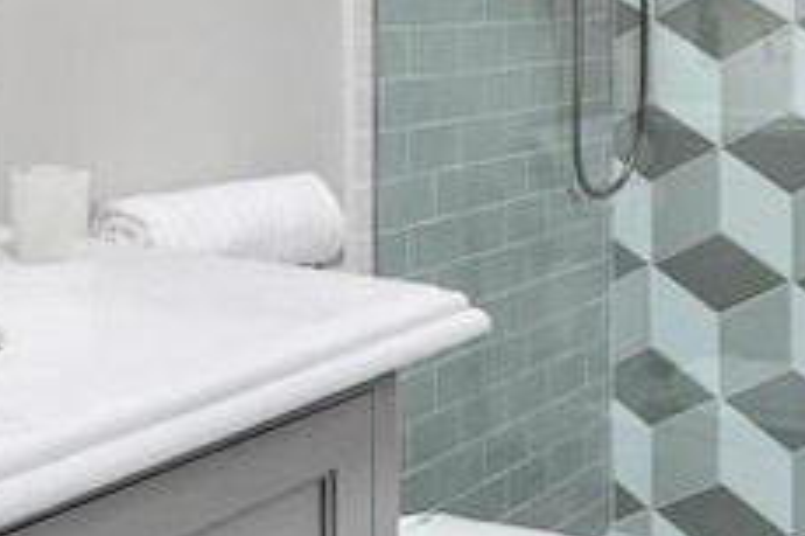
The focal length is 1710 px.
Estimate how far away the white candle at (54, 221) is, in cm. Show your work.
Edge pixels: (44, 164), (44, 265)
True size ≈ 8.4 cm
Size in pixels = 265 − 164 = 101 px
Distance from the camera = focal length × true size / size in pixels = 1710 × 8.4 / 101 = 142.2 cm
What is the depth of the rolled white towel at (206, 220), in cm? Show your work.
Edge pixels: (97, 220), (345, 220)
True size ≈ 27.3 cm
Size in pixels = 345 − 97 = 248 px
Distance from the camera = focal length × true size / size in pixels = 1710 × 27.3 / 248 = 188.2 cm
